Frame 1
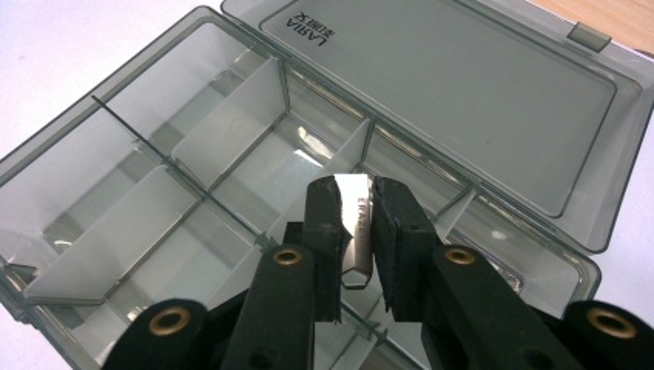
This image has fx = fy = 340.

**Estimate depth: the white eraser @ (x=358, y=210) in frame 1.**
about 9.6 cm

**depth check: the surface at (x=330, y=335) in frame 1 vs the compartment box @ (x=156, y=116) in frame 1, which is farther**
the compartment box @ (x=156, y=116) in frame 1

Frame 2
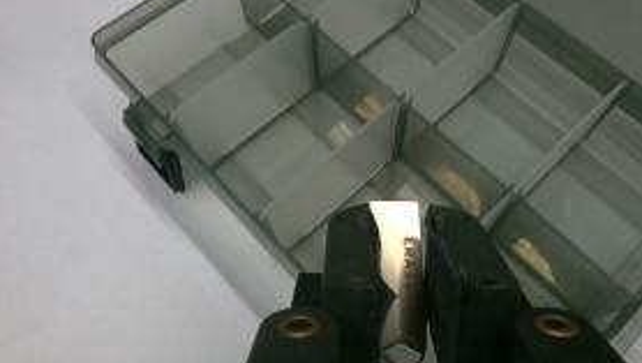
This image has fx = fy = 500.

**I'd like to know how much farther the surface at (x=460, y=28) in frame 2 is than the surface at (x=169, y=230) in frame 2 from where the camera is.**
about 3.6 cm

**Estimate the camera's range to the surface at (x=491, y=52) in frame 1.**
about 19.1 cm

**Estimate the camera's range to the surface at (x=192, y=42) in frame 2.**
about 22.3 cm

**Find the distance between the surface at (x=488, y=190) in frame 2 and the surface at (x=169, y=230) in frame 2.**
about 12.2 cm

